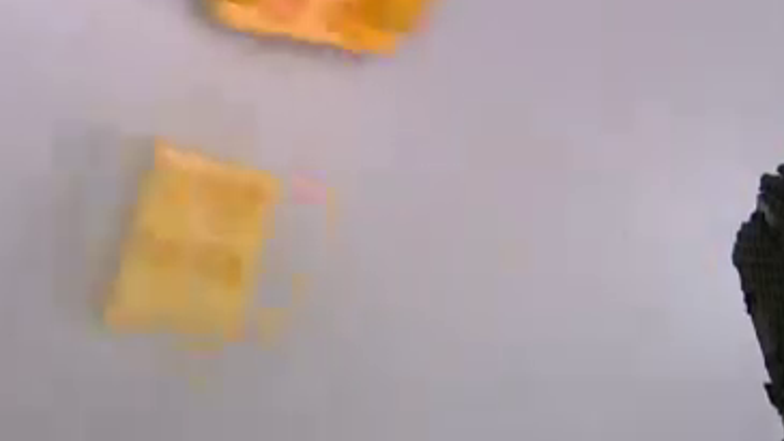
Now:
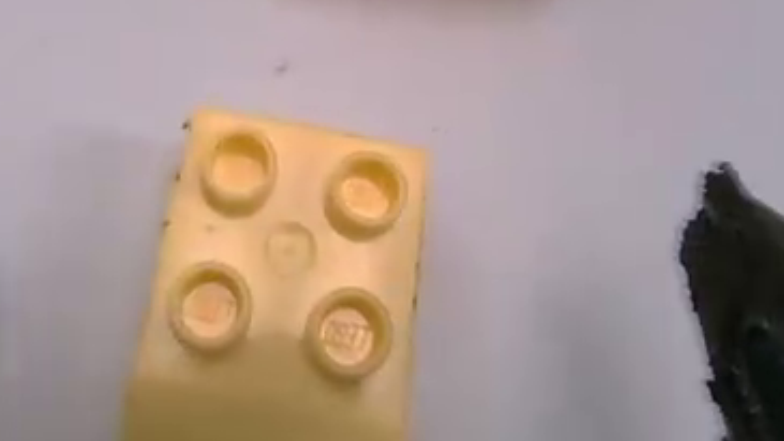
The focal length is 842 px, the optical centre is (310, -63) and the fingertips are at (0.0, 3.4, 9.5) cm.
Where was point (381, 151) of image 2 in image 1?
[251, 182]
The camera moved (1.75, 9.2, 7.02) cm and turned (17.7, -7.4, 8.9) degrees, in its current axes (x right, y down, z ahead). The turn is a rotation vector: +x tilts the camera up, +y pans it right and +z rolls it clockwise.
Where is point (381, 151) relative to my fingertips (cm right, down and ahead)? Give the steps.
In image 1: (251, 182)
Lens distortion: small
With the camera's turn undone = (251, 182) rotated by (-17.7, 7.4, -8.9) degrees = (427, 502)
Shift in y = 502 - 151 = 351 px
Pixels from centre = 502 - (-63) = 565 px
Depth = (focal length · move down - pixels from centre · move ahead) / shift = (842 · 9.2 - 565 · 7.02) / 351 = (7746.4 - 3966.3) / 351 = 3780.1 / 351 = 10.8 cm
Right of the camera = (x - centre x) · depth / focal length = (381 - 310) · 10.8 / 842 = 0.9 cm
Down from the camera = (y - centre y) · depth / focal length = (151 - (-63)) · 10.8 / 842 = 2.7 cm
Offset = (right, down, depth) - fingertips = (0.9, 2.7, 10.8) - (0.0, 3.4, 9.5) = (0.9, -0.7, 1.3) cm
If I closed now, would that point be between the fingertips? maybe
